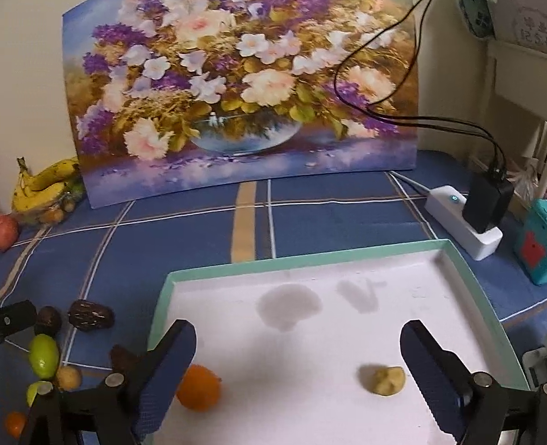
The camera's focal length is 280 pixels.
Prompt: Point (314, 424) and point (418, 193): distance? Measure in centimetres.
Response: About 34.1 centimetres

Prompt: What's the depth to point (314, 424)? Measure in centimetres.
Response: About 15.4 centimetres

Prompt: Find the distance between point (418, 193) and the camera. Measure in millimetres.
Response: About 368 millimetres

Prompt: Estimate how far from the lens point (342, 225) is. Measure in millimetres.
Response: About 319 millimetres

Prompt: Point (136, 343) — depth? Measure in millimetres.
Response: About 220 millimetres

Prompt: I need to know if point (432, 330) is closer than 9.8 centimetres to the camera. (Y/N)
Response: N

